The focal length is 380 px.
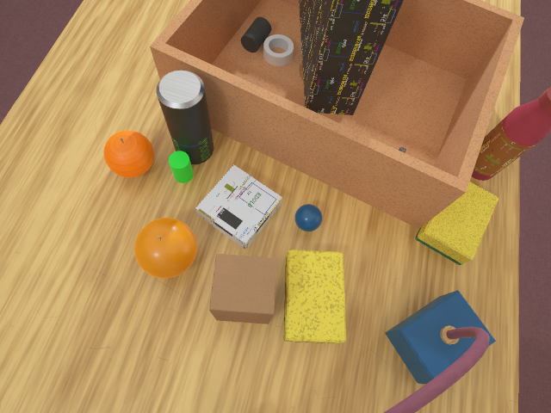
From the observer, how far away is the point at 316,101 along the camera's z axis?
46.6cm

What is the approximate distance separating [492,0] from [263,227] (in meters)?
0.623

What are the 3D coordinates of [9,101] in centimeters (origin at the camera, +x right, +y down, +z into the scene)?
(-91.4, -36.0, 130.0)

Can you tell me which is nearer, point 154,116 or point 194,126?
point 194,126

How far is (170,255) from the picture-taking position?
41.7 centimetres

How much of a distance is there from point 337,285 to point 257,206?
13.8 centimetres

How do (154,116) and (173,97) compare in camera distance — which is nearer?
(173,97)

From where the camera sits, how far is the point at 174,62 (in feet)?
1.501

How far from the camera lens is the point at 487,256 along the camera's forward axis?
50.8 cm

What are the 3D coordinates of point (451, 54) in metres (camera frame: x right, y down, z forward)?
(0.278, -0.240, 0.597)

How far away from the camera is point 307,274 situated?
1.478 feet

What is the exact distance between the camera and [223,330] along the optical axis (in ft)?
1.472

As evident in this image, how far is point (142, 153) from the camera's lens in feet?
1.571

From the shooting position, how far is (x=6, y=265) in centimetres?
46.1

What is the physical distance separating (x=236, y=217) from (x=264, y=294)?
133mm

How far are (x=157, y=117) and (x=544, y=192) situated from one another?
1.338 m

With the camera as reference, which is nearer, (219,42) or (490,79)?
(490,79)
